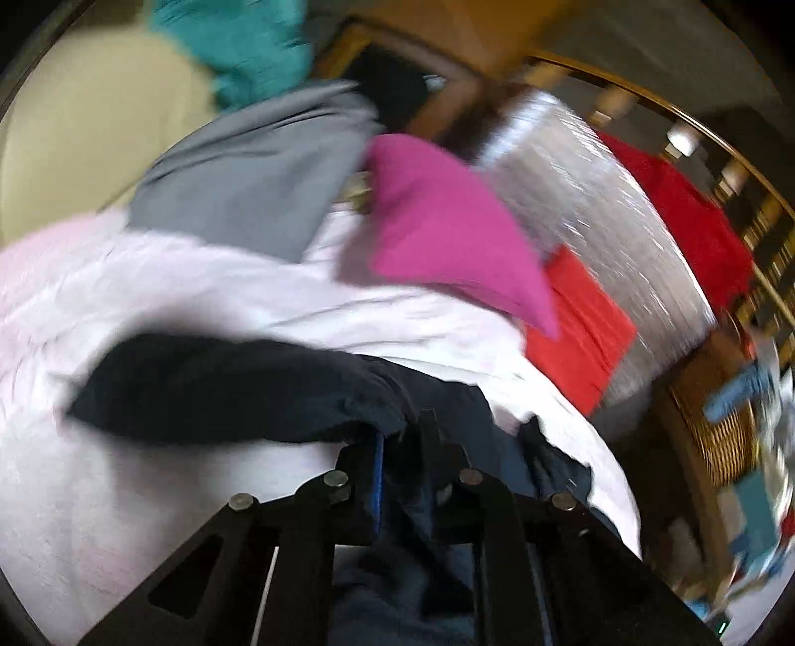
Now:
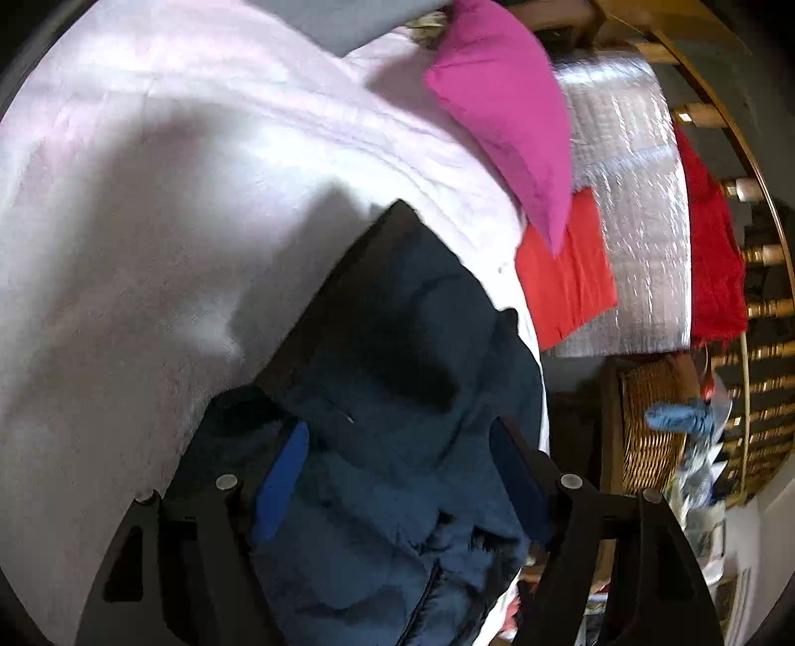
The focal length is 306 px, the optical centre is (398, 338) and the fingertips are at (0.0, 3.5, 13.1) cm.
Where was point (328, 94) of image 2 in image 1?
[309, 314]
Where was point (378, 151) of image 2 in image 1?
[368, 345]
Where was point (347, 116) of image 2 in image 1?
[332, 327]
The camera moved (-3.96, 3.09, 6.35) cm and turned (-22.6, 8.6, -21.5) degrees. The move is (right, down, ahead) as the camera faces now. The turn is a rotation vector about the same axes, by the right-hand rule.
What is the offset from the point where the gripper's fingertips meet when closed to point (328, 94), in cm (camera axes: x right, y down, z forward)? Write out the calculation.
Match in image 1: (309, 314)
Lens distortion: too large to triangulate
Estimated depth ≈ 19.7 cm
Right of the camera ≈ -6.1 cm
Down from the camera ≈ -21.3 cm
From the fingertips = (right, down, depth) − fingertips = (-6.1, -21.3, 19.7) − (0.0, 3.5, 13.1) = (-6.1, -24.8, 6.6) cm
Between the fingers? no
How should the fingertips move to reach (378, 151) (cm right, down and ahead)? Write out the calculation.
Match in image 1: (368, 345)
Lens distortion: too large to triangulate
Estimated depth ≈ 24.1 cm
Right of the camera ≈ -1.8 cm
Down from the camera ≈ -17.1 cm
From the fingertips = (right, down, depth) − fingertips = (-1.8, -17.1, 24.1) − (0.0, 3.5, 13.1) = (-1.8, -20.6, 11.0) cm
Between the fingers? no
